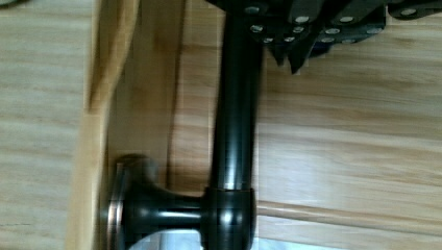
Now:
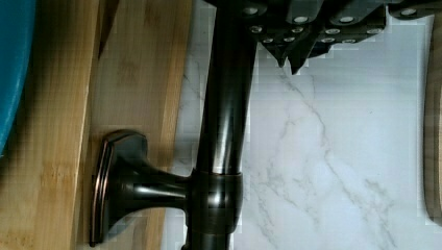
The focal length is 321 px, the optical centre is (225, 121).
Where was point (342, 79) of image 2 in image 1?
[63, 85]
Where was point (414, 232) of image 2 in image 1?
hidden
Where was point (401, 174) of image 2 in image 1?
hidden
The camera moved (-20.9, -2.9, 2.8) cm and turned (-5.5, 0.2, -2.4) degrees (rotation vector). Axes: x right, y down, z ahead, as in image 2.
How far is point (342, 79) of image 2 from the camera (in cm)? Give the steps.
In image 1: (63, 85)
Lens distortion: small
Without the rotation = (63, 85) rotated by (5.5, -0.2, 2.4) degrees = (61, 46)
Disparity in x = 61 − 342 = -281 px
Pixels from centre = 61 − 225 = -164 px
Depth = (focal length × move right − pixels from centre × move ahead) ÷ disparity = (321 × (-20.9) − (-164) × 2.8) ÷ (-281) = (-6708.9 − (-459.2)) ÷ (-281) = -6249.7 ÷ (-281) = 22.2 cm
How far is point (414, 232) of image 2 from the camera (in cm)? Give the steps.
In image 1: hidden, so can't triangulate
Estimated depth ≈ 22.3 cm
